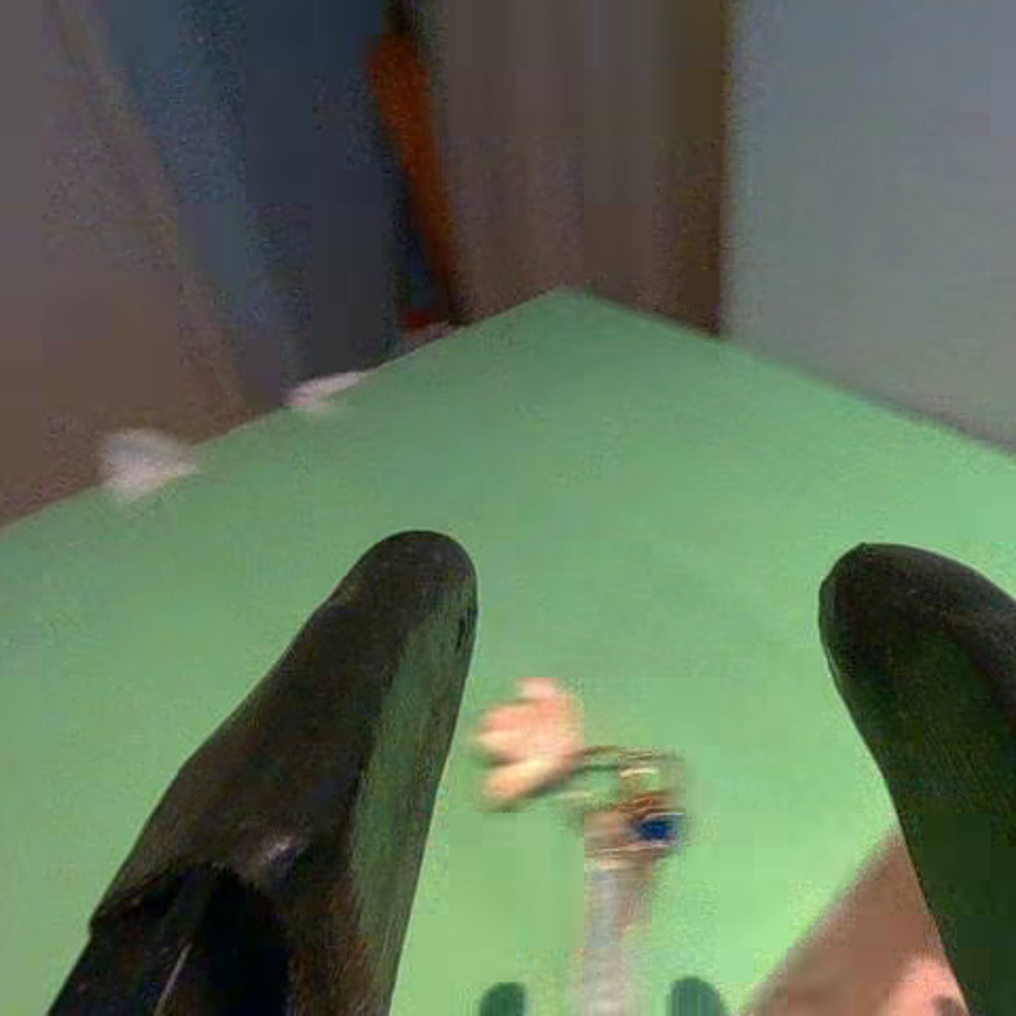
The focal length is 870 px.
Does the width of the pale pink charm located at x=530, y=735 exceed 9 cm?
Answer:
No.
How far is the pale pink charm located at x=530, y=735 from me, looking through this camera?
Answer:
It's about 0.327 m away.
